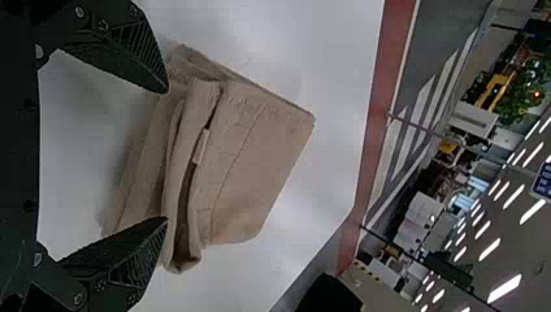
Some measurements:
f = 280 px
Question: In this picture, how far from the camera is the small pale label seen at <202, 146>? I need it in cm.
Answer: 21.2

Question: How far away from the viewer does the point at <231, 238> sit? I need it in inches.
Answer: 13.1

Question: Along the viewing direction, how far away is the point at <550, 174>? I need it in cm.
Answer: 238.9

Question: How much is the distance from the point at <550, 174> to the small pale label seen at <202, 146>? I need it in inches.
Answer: 128.0

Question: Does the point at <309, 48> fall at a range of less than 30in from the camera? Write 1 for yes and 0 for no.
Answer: 1

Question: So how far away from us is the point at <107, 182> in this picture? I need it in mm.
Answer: 223

